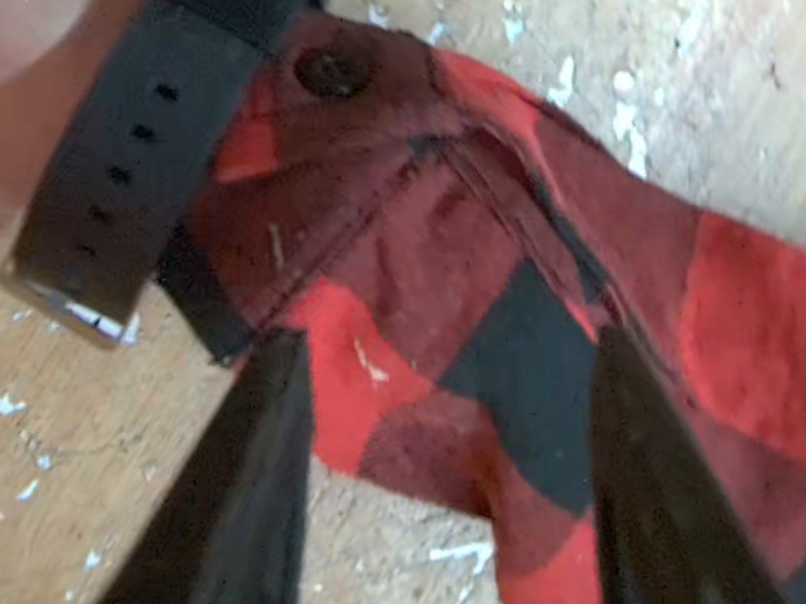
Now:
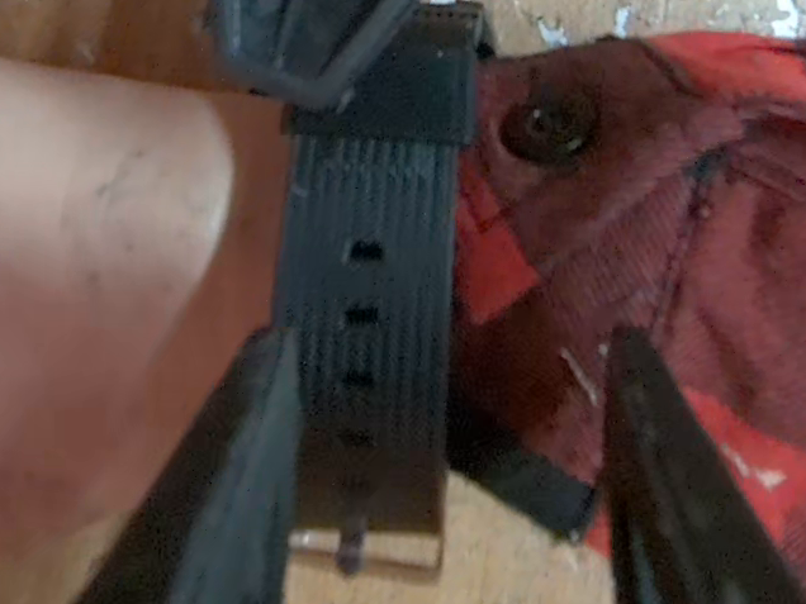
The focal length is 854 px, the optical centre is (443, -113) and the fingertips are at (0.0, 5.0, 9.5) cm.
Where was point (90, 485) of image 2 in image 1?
out of view
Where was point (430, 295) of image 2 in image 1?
[198, 142]
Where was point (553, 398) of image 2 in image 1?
[250, 256]
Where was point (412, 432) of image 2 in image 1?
[142, 230]
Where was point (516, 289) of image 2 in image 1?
[258, 168]
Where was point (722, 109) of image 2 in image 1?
[451, 109]
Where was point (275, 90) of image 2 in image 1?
out of view
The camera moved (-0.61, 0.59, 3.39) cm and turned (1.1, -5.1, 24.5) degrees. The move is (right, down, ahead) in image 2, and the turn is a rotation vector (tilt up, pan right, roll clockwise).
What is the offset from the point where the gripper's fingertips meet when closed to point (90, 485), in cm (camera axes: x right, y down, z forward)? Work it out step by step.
Match in image 1: out of view, so can't triangulate
Estimated depth ~ 13.4 cm
Right of the camera ~ -5.6 cm
Down from the camera ~ 8.8 cm
Offset = (right, down, depth) - fingertips = (-5.6, 8.8, 13.4) - (0.0, 5.0, 9.5) = (-5.6, 3.8, 3.9) cm
Would the fingertips close on that exact spot? no
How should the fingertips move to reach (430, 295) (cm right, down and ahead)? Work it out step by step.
Match in image 1: (198, 142)
Lens distortion: small, but non-square pixels can throw off triangulation
Estimated depth ~ 10.4 cm
Right of the camera ~ -0.2 cm
Down from the camera ~ 4.7 cm
Offset = (right, down, depth) - fingertips = (-0.2, 4.7, 10.4) - (0.0, 5.0, 9.5) = (-0.2, -0.3, 0.9) cm
Would the fingertips close on that exact spot? maybe
